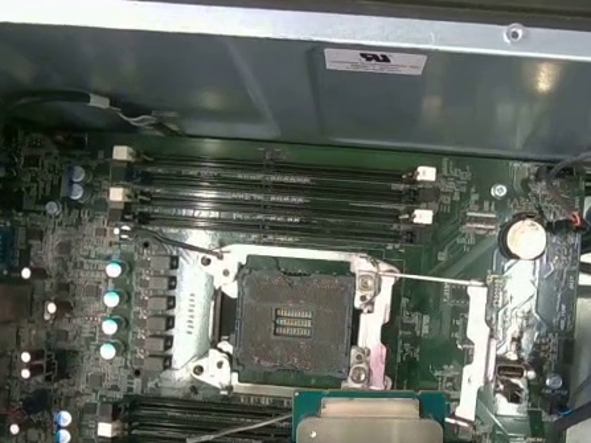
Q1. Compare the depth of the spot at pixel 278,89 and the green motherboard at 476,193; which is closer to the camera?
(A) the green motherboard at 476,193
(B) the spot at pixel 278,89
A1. (B) the spot at pixel 278,89

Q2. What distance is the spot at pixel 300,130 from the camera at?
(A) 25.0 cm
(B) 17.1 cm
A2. (A) 25.0 cm

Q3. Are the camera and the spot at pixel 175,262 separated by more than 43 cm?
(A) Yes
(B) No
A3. (B) No

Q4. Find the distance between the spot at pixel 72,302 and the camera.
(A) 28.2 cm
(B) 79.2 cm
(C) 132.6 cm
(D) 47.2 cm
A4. (A) 28.2 cm

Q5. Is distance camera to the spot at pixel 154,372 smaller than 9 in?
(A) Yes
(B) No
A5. (B) No

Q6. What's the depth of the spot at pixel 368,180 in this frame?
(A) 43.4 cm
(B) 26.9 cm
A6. (B) 26.9 cm

